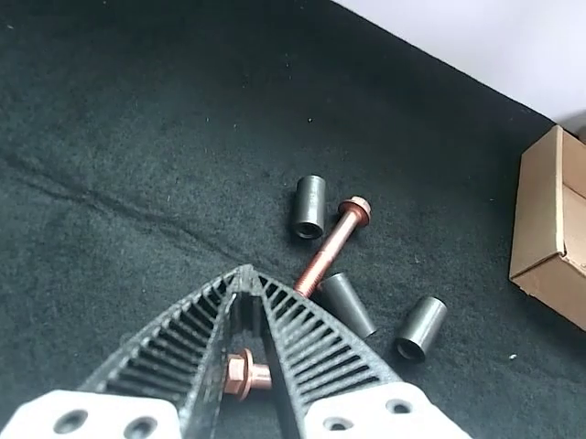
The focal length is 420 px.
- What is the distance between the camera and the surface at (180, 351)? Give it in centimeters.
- 9.2 centimeters
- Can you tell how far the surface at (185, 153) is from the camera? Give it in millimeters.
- 228 millimeters
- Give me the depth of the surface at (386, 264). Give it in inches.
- 9.6 inches
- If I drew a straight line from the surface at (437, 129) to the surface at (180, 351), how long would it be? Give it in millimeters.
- 304 millimeters
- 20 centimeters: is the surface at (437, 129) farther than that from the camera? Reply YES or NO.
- YES
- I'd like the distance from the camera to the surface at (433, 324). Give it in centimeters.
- 21.5 centimeters
